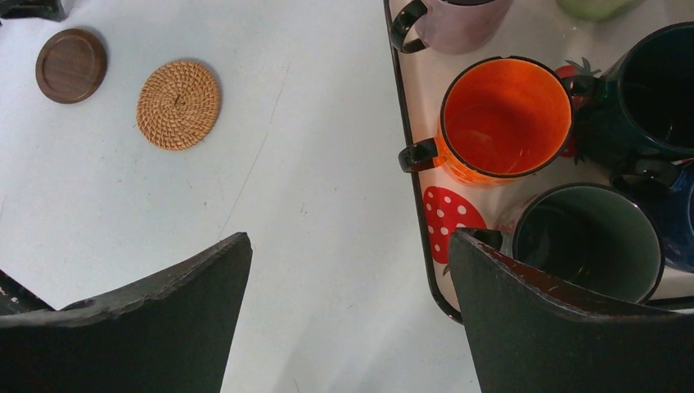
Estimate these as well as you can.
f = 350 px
[request] Quick sanity check: is the mauve cup at (456, 24) closer than 160 mm to the end effector tips? (Y/N)
[reply] N.
[request] State the lateral offset of the white strawberry-print tray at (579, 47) with respect to the gripper tips. Use mm. Leave out the unit. Count left as positive.
[reply] -213
[request] Which side would I find the orange cup at (499, 139) on relative to my fingers, left or right?
[reply] right
[request] Left of the end effector or right of it, where's the dark green cup at (623, 133)?
[reply] right
[request] side-to-side offset of the woven tan coaster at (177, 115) from fingertips
Use mm. Leave out the unit. Use signs: + is left.
[reply] +187
[request] Would moving the gripper 400 mm in its pointing direction leave it still before the white strawberry-print tray? (Y/N)
[reply] N.
[request] Is the orange cup at (499, 139) beyond where the jaws end up after a 81 mm advance along their pointing direction? (Y/N)
[reply] Y.
[request] Measured only along the gripper's pointing direction, how far away from the fingertips is the woven tan coaster, in mm? Leave out the unit.
[reply] 228
